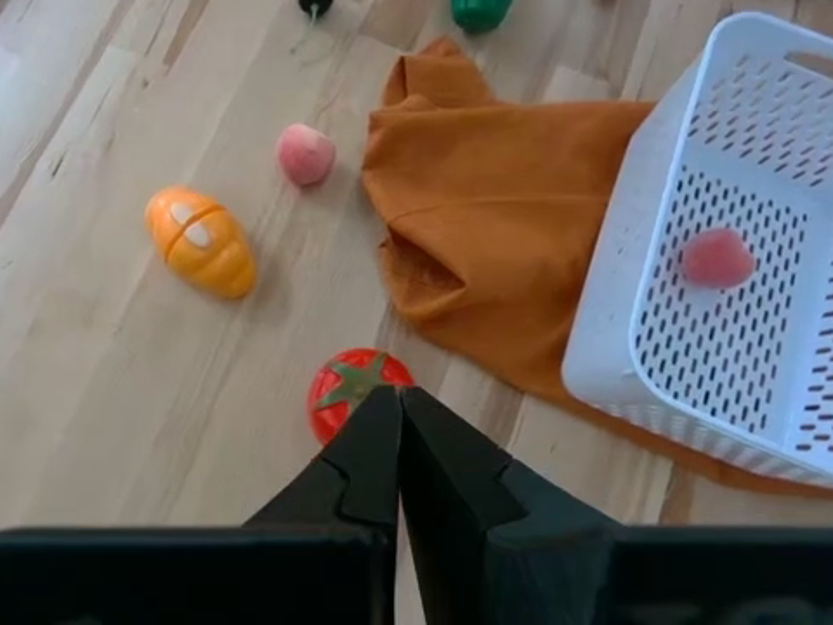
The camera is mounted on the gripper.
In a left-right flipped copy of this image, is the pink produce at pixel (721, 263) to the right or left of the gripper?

left

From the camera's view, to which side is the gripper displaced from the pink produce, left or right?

left

